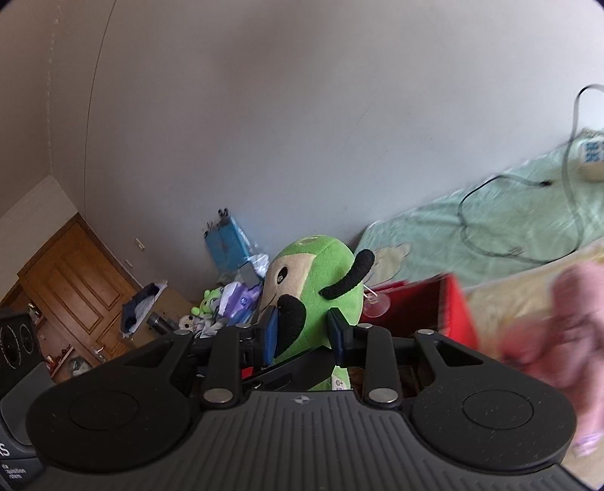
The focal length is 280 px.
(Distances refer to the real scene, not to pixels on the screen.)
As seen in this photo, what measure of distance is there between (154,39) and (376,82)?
69.3 cm

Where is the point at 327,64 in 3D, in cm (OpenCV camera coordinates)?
(5.3, -39.1, 51.9)

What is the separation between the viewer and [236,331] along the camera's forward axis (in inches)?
3.69

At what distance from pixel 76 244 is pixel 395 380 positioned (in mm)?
2921

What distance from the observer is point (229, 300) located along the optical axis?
0.900 m

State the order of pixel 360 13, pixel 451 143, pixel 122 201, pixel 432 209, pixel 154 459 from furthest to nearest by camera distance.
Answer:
pixel 122 201, pixel 432 209, pixel 451 143, pixel 360 13, pixel 154 459

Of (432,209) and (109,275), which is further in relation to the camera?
(109,275)

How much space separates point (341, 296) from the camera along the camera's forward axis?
0.489 feet

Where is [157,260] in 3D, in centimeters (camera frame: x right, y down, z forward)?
(-92.6, 9.4, 162.1)

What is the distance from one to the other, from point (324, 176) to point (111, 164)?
1.165m

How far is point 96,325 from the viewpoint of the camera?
6.420ft

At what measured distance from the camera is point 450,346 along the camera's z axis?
76mm

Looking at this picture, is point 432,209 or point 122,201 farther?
point 122,201

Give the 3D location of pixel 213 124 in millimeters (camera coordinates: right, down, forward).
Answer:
(-268, -359, 757)

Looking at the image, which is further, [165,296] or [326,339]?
[165,296]

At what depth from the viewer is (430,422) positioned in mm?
46

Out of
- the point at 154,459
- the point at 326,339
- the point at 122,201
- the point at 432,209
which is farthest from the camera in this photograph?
the point at 122,201

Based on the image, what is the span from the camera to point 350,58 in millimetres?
490

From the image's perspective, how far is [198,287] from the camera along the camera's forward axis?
5.129ft

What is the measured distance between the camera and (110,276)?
2.194m

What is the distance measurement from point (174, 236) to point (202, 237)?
0.233 m

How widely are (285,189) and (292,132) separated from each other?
0.188 metres

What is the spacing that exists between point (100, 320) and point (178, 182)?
190.2cm
